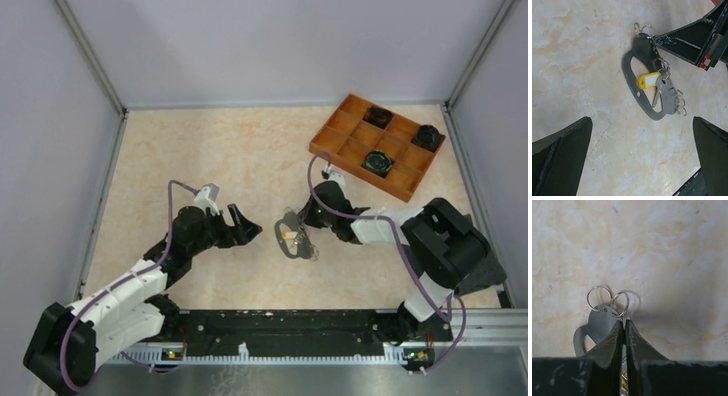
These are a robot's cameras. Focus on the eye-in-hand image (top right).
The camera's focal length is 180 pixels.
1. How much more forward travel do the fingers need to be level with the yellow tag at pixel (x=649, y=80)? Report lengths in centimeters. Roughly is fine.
12
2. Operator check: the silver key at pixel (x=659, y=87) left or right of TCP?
right
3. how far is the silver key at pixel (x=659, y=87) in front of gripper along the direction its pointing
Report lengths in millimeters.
125
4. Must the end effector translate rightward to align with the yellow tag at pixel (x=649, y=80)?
Yes.
